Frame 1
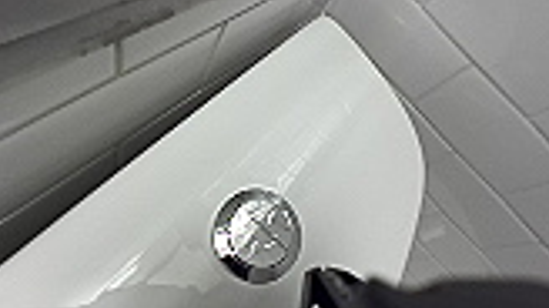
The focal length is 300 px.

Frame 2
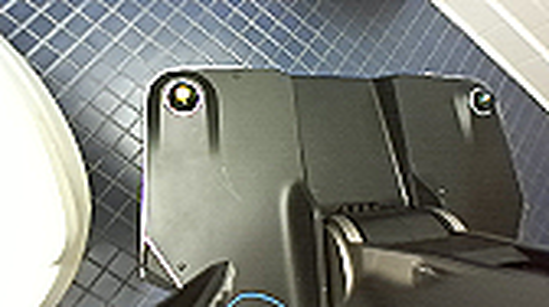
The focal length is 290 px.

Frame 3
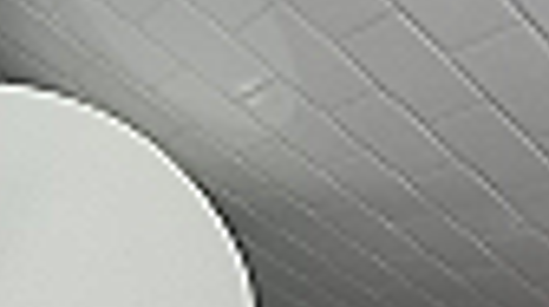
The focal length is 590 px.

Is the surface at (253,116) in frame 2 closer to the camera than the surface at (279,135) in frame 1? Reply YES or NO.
NO
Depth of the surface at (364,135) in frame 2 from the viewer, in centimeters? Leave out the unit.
53.0
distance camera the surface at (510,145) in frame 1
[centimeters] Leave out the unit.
34.2
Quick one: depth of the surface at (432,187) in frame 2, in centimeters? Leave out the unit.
48.1
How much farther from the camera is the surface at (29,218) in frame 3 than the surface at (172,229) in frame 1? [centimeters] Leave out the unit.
36.4
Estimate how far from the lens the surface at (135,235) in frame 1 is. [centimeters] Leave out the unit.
21.0
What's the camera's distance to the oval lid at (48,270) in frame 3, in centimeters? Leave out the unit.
58.4
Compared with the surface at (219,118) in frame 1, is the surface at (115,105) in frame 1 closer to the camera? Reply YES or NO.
YES
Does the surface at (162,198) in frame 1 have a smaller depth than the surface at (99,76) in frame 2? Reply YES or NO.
YES
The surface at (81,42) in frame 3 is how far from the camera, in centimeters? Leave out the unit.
67.5
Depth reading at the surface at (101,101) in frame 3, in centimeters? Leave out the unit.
75.9
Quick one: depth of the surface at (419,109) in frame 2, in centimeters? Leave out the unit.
52.3
